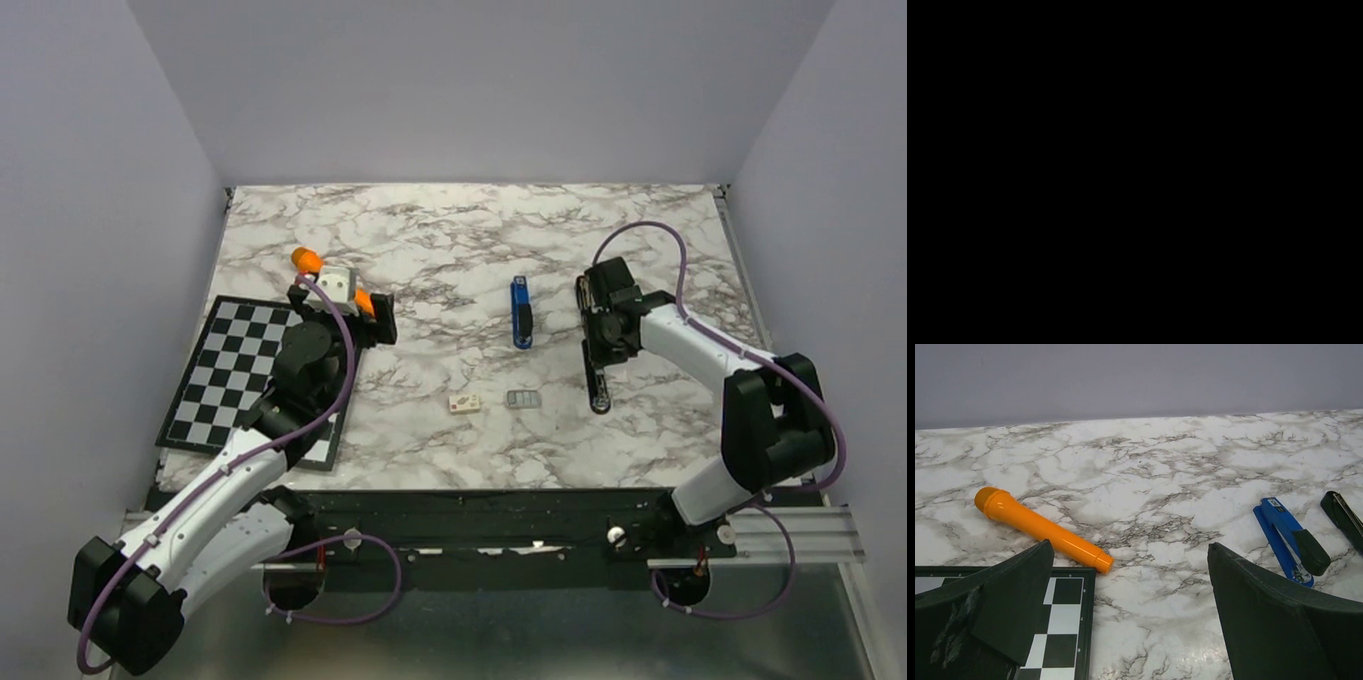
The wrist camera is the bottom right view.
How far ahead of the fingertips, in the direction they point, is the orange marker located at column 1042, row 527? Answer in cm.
15.7 centimetres
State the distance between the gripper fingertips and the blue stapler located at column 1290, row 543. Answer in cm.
33.4 centimetres
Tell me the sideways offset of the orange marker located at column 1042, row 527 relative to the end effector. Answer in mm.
135 millimetres left
